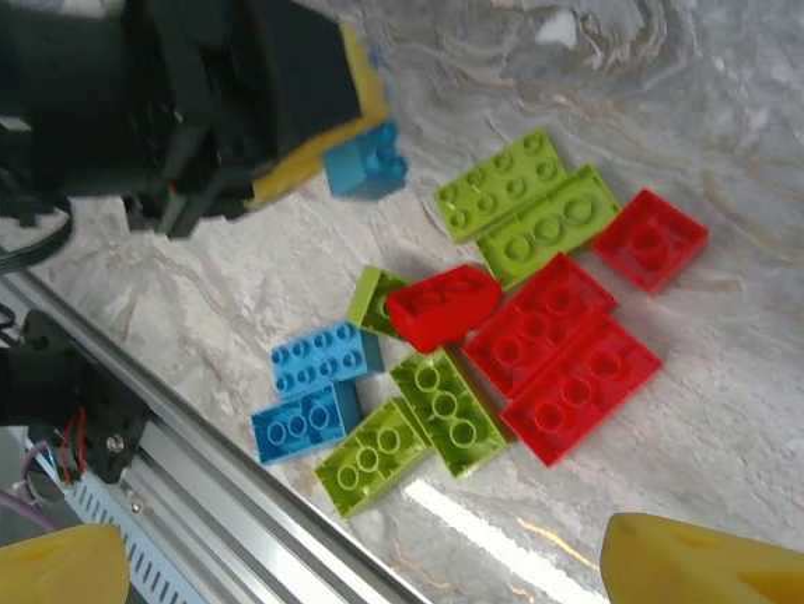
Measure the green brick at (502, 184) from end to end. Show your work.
True size: about 6.2 cm
Endpoints: (444, 221), (555, 151)
Apparent size = sqrt((555 - 444)^2 + (221 - 151)^2) = 131 px
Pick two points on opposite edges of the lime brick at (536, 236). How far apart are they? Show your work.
True size: about 6.4 cm
Endpoints: (489, 269), (606, 188)
Apparent size = sqrt((606 - 489)^2 + (269 - 188)^2) = 142 px
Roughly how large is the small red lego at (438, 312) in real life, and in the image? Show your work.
True size: about 5.3 cm
Endpoints: (395, 329), (500, 289)
Apparent size = sqrt((500 - 395)^2 + (329 - 289)^2) = 112 px
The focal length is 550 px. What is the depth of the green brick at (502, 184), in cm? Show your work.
Depth = focal length * true size / apparent size = 550 * 6.2 / 131 = 26.0 cm
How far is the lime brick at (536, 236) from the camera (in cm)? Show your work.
Depth = focal length * true size / apparent size = 550 * 6.4 / 142 = 24.8 cm
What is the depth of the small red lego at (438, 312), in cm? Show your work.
Depth = focal length * true size / apparent size = 550 * 5.3 / 112 = 26.0 cm
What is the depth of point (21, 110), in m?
0.146
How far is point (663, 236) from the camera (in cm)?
22.2
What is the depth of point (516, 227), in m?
0.269
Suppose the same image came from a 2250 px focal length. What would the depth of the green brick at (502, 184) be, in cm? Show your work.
Depth = focal length * true size / apparent size = 2250 * 6.2 / 131 = 106.5 cm
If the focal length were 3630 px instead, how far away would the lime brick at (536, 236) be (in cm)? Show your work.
Depth = focal length * true size / apparent size = 3630 * 6.4 / 142 = 163.6 cm
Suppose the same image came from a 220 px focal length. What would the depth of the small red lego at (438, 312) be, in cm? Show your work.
Depth = focal length * true size / apparent size = 220 * 5.3 / 112 = 10.4 cm
